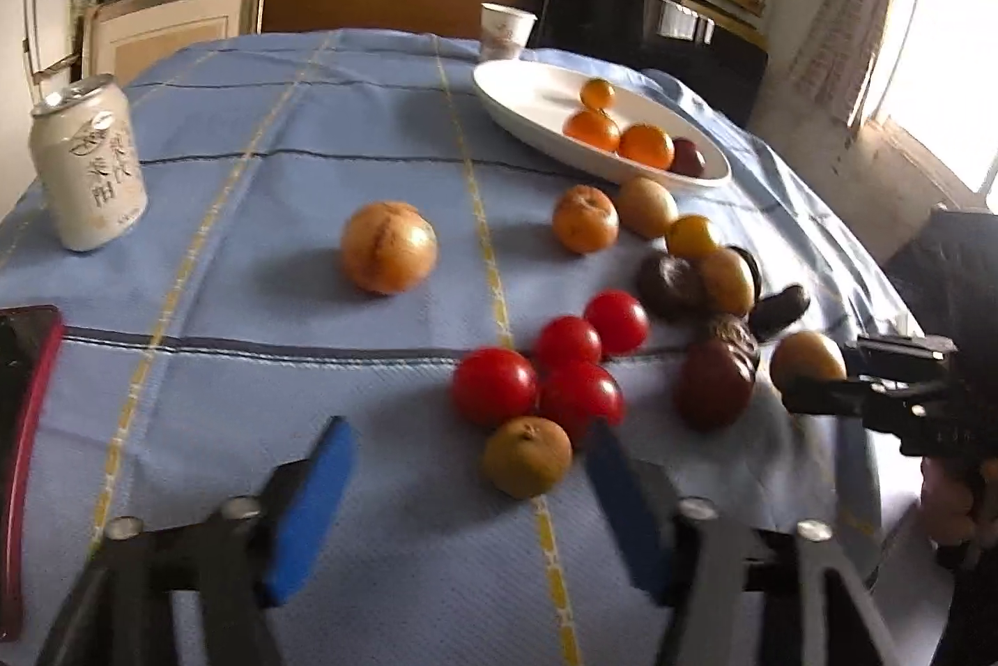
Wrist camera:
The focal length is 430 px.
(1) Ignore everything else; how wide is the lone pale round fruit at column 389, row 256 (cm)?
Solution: About 4.4 cm.
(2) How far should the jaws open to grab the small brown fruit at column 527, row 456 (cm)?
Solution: It's about 2.9 cm across.
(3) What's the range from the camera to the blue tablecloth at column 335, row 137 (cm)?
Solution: It's about 29.2 cm away.
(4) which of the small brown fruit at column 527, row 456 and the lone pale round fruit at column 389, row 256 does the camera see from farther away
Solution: That would be the lone pale round fruit.
